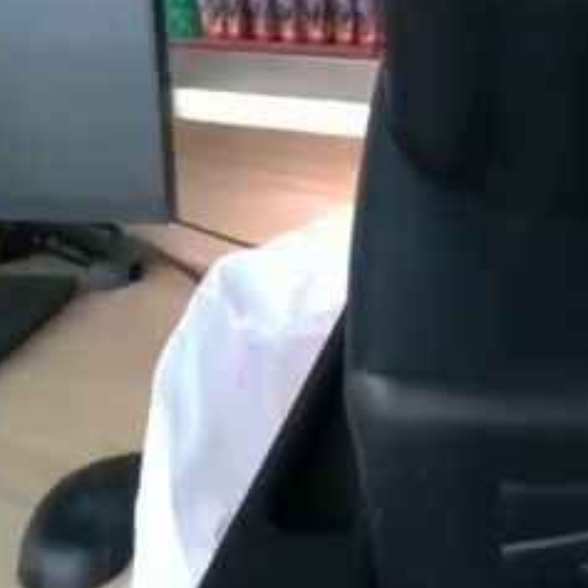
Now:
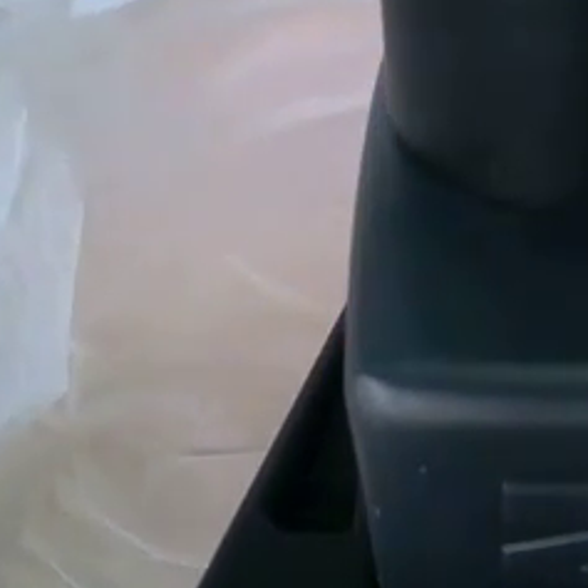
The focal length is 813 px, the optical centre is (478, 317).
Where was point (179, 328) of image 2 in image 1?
hidden
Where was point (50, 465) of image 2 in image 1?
hidden
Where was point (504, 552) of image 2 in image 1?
on the gripper
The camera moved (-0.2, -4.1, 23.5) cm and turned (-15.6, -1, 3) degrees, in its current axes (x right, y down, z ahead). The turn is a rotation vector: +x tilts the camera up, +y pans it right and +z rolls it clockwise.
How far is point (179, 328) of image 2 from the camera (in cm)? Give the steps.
In image 1: hidden, so can't triangulate
Estimated depth ≈ 16.7 cm
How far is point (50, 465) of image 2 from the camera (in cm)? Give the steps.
In image 1: hidden, so can't triangulate
Estimated depth ≈ 15.1 cm
